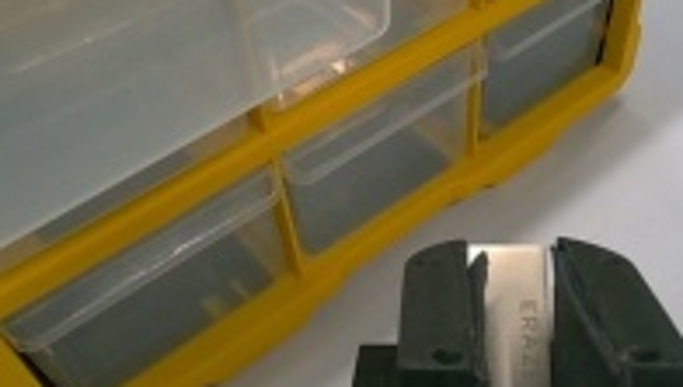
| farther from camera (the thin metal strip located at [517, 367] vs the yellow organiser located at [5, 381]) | the yellow organiser |
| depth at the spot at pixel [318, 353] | 374 mm |
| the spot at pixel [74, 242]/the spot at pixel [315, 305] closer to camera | the spot at pixel [74, 242] |
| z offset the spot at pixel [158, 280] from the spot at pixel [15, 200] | 174 mm |
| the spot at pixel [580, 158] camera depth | 450 mm |
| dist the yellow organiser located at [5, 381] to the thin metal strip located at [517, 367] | 240 mm |
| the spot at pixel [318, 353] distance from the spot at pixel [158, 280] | 93 mm |
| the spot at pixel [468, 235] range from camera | 417 mm |
